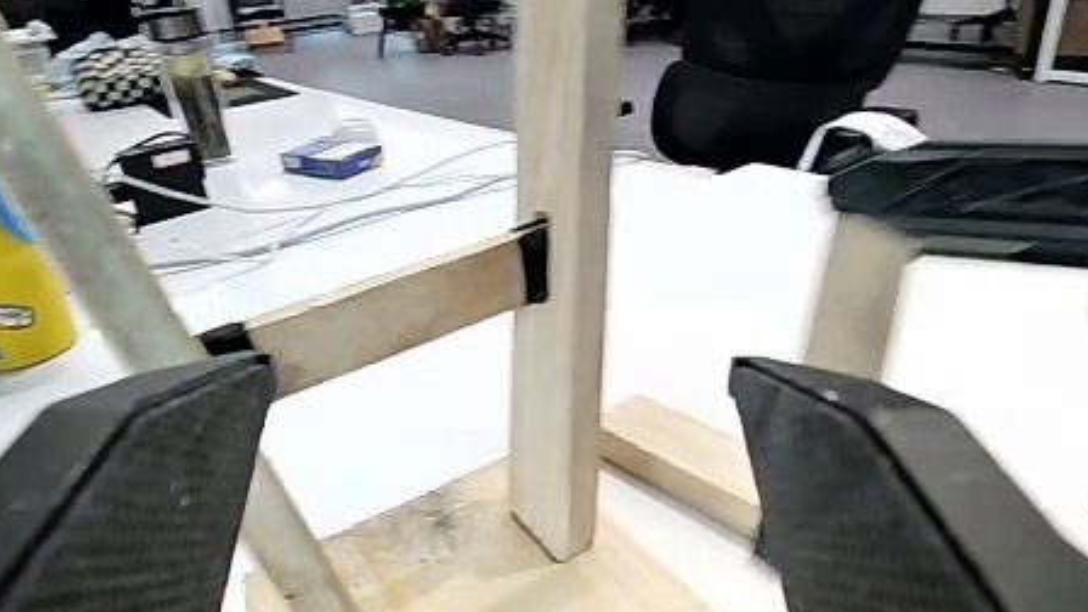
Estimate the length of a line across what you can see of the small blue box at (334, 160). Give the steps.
True size ≈ 12.0 cm
Opposite edges: (282, 160), (380, 160)
Apparent size = 380 - 282 = 98 px
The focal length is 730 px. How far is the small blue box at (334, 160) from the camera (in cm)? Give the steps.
Depth = focal length × true size / apparent size = 730 × 12.0 / 98 = 89.4 cm
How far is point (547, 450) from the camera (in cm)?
27.6
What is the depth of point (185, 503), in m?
0.075
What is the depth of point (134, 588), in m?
0.066
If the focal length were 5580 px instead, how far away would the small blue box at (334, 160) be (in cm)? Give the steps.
Depth = focal length × true size / apparent size = 5580 × 12.0 / 98 = 683.3 cm
